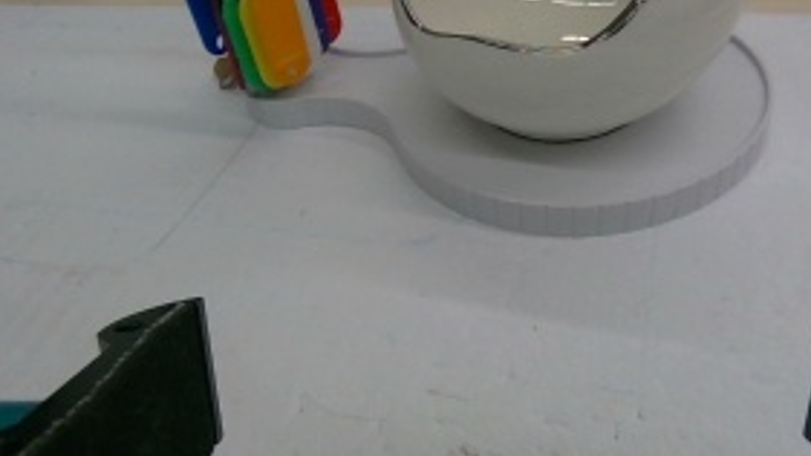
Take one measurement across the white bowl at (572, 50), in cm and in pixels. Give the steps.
Physical span ≈ 11.2 cm
Opposite edges: (408, 46), (722, 46)
Apparent span = 722 - 408 = 314 px
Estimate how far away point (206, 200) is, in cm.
28.8
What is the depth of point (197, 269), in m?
0.258
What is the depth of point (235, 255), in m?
0.261
